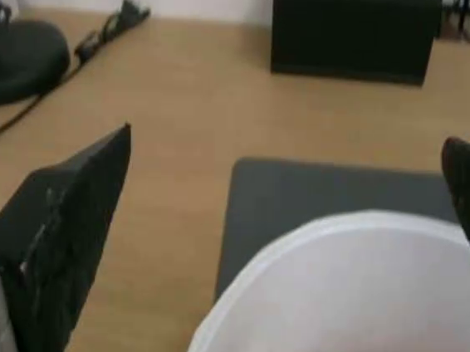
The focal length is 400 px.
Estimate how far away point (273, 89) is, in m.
0.52
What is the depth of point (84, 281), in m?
0.10
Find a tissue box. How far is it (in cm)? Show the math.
Location: (358, 27)
Edges: (273, 8), (438, 23)
Span in the image = √((438 - 273)² + (23 - 8)²) = 166 px
True span ≈ 20.1 cm
Depth = focal length × true span / span in the image = 400 × 20.1 / 166 = 48.4 cm
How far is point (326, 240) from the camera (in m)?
0.23
